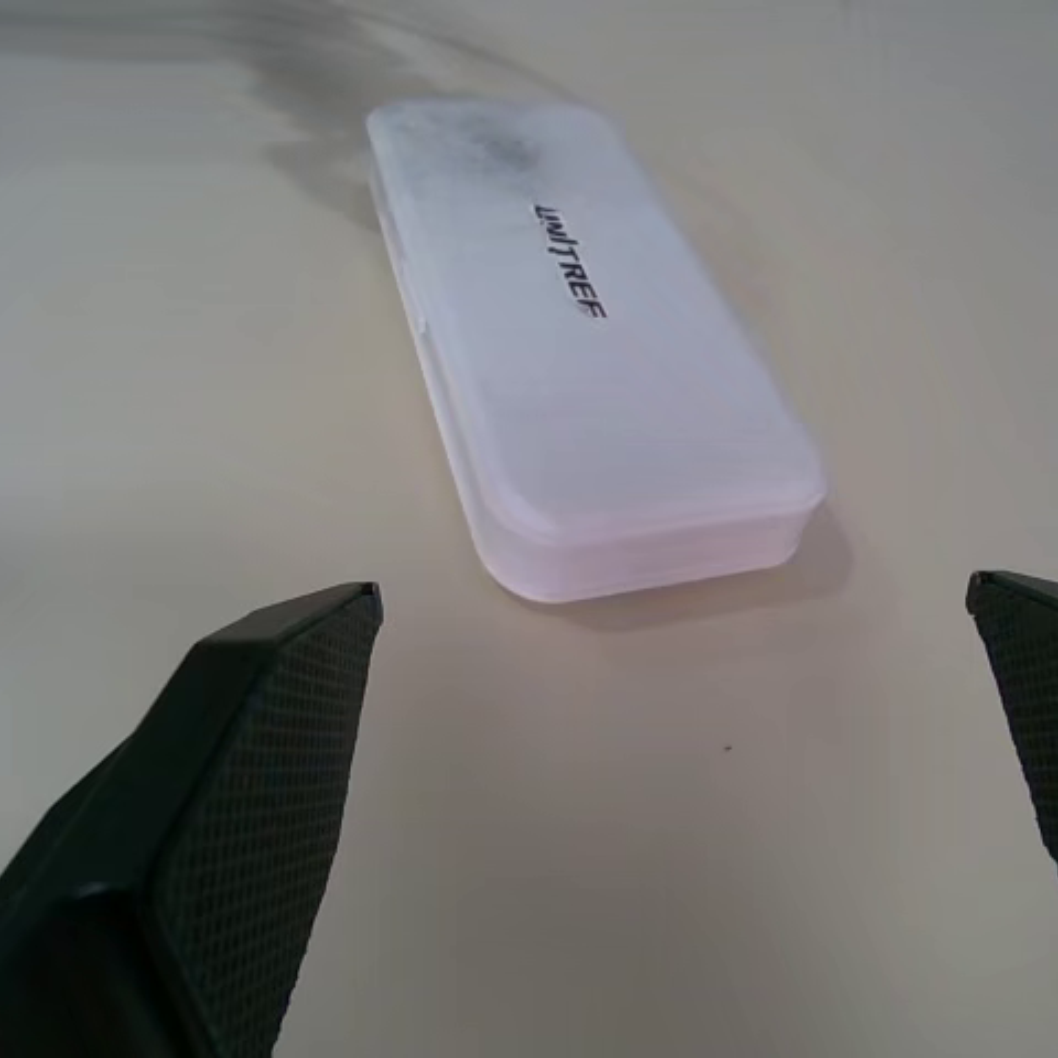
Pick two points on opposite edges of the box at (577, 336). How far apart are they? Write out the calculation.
Physical size ≈ 7.1 cm
Endpoints: (427, 382), (716, 295)
Size in pixels = √((716 − 427)² + (382 − 295)²) = 302 px
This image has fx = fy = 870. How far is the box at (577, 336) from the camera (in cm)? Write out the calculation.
Distance = focal length × physical size / size in pixels = 870 × 7.1 / 302 = 20.5 cm
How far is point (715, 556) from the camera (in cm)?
17.5
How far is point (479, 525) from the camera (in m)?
0.168
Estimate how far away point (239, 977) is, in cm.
6.4
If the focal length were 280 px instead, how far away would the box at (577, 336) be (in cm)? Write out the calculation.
Distance = focal length × physical size / size in pixels = 280 × 7.1 / 302 = 6.6 cm
